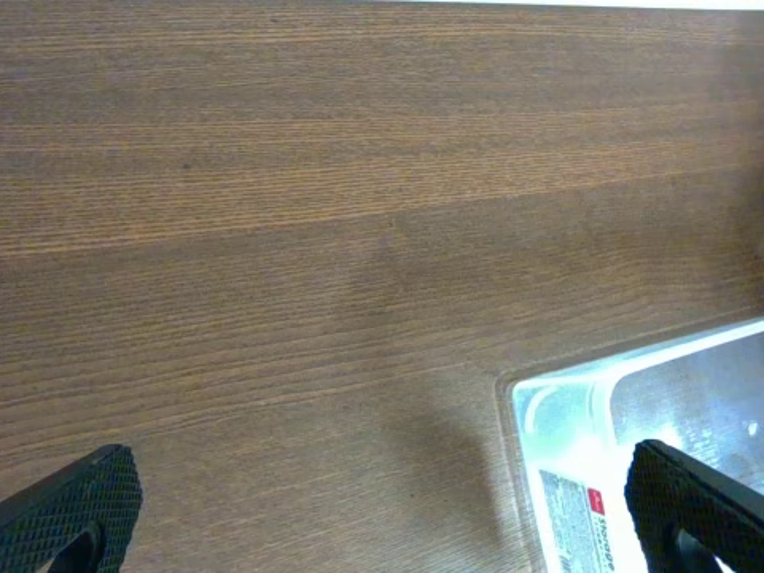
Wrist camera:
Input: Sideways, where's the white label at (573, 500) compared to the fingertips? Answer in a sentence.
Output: Measured left/right from the fingertips, the white label at (573, 500) sits 10.5 centimetres to the right.
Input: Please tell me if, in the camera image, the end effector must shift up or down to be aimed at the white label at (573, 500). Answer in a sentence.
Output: Aiming the end effector at the white label at (573, 500) requires, in the camera image, a move down.
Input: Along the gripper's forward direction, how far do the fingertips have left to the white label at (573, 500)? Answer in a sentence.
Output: Only counting the approach direction, the white label at (573, 500) is forward of the fingertip plane by 13.4 centimetres.
